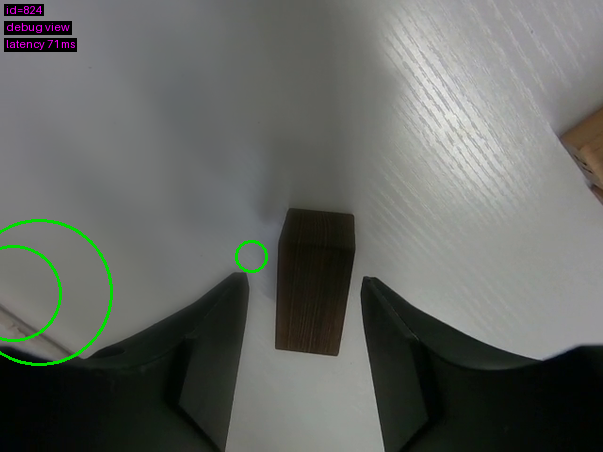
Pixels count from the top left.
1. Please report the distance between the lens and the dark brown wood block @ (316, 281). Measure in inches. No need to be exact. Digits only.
6
